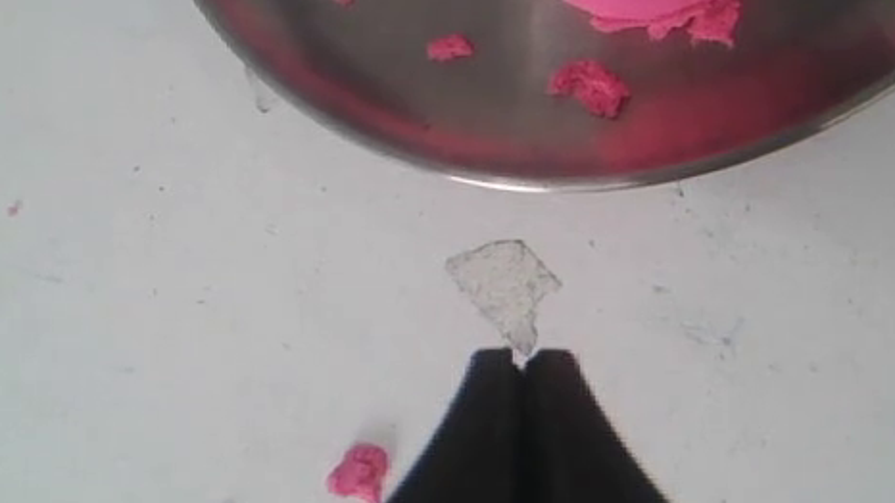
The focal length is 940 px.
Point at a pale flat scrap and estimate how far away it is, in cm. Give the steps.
Location: (506, 288)
Edges: (480, 315), (543, 261)
Size in pixels = sqrt((543 - 480)^2 + (315 - 261)^2) = 83 px
Actual size ≈ 2.2 cm
Depth = focal length * actual size / size in pixels = 940 * 2.2 / 83 = 24.9 cm
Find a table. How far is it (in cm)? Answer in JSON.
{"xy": [129, 327], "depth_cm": 27.3}
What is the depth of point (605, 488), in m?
0.08
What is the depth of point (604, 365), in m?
0.23
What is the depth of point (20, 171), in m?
0.29
